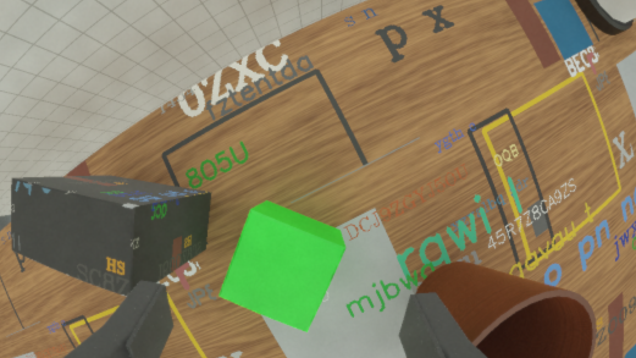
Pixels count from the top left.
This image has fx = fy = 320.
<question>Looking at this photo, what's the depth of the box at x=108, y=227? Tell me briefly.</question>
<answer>Roughly 111 mm.</answer>
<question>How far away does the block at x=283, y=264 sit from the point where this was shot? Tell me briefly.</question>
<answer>That's 155 mm.</answer>
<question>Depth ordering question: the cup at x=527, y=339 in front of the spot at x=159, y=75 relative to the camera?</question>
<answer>Yes</answer>
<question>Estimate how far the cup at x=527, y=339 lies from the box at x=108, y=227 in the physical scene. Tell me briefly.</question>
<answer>Approximately 236 mm.</answer>
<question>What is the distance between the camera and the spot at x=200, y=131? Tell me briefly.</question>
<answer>It's about 205 mm away.</answer>
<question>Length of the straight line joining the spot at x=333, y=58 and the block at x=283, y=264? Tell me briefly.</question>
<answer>134 mm or so.</answer>
